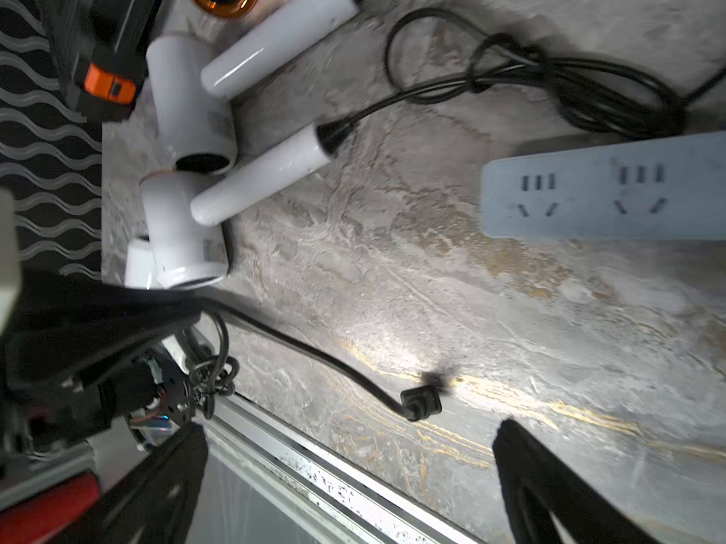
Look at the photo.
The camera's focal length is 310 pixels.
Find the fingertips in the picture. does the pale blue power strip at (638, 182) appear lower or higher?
In the picture, the pale blue power strip at (638, 182) appears higher than the fingertips.

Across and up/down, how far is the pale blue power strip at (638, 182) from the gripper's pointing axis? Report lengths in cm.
Move the gripper 13.7 centimeters right and 5.6 centimeters up.

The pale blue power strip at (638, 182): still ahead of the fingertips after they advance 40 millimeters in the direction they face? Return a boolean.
true

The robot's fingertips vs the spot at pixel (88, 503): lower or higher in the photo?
The robot's fingertips are higher in the photo.

